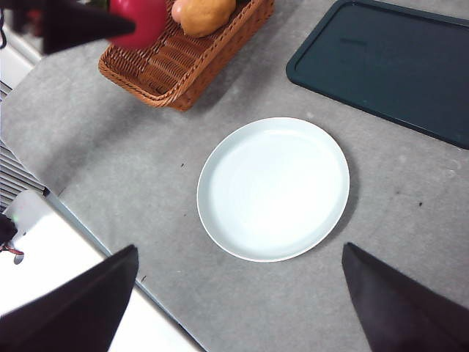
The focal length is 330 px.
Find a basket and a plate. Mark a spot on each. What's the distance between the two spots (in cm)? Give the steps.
Basket: pixel (187, 59), depth ≈ 54.9 cm
Plate: pixel (272, 188), depth ≈ 40.3 cm
Difference in the image plane ≈ 24.3 cm
Depth difference = 54.9 - 40.3 = 14.6 cm
Total distance = √(difference in the image plane² + depth difference²) = √(24.3² + 14.6²) = 28.3 cm
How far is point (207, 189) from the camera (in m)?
0.43
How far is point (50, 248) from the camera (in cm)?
47.9
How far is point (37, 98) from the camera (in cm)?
66.2
